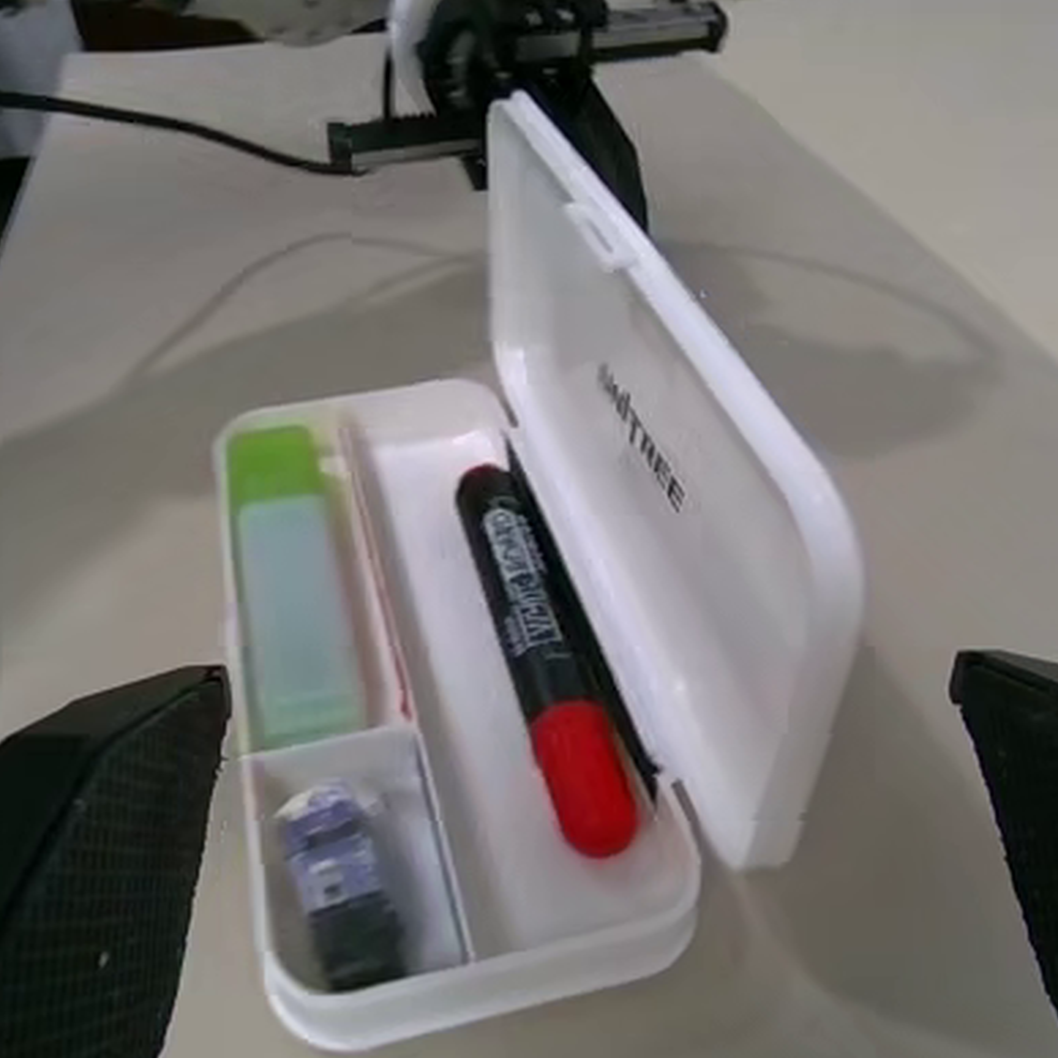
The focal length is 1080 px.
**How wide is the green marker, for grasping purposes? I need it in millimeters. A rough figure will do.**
26

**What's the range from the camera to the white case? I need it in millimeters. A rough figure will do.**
202

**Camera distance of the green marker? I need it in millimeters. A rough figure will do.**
254

